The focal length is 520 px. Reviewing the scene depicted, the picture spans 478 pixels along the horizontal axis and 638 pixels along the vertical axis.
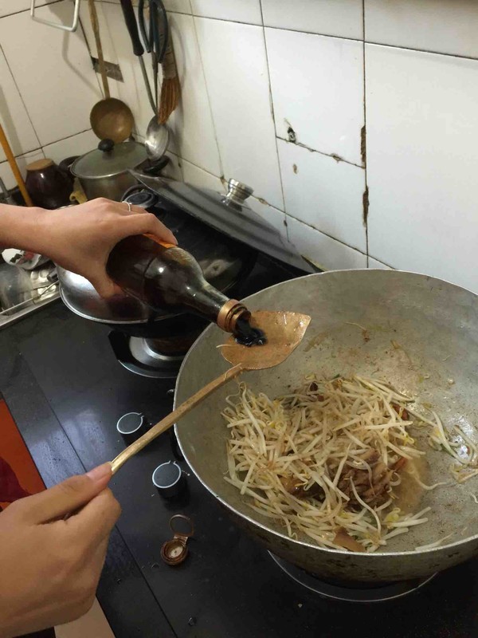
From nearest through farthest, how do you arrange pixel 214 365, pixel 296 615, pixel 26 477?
pixel 296 615 → pixel 214 365 → pixel 26 477

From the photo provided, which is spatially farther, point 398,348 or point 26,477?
point 26,477

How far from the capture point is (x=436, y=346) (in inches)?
31.8

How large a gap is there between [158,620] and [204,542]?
114mm

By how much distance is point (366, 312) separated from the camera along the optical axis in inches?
33.5

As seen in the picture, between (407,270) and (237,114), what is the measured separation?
485 millimetres

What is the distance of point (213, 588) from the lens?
27.5 inches

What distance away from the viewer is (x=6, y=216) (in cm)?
76

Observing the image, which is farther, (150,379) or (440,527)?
(150,379)

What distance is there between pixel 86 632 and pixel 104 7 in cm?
138

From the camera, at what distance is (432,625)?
627 millimetres

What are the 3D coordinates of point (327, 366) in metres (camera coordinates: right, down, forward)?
(0.15, 0.08, 0.89)

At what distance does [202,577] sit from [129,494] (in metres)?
0.19

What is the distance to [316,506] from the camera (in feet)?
2.34

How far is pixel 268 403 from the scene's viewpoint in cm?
83

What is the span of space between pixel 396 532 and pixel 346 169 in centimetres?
56

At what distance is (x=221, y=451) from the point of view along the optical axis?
754mm

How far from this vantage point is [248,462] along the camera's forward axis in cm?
74

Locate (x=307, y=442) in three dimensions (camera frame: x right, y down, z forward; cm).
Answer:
(10, 19, 79)

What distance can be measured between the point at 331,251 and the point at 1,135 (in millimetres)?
1003

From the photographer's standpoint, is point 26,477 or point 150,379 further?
point 26,477

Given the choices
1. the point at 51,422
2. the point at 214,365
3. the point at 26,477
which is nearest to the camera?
the point at 214,365

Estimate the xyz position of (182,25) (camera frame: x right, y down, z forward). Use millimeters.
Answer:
(-116, -604, 1073)
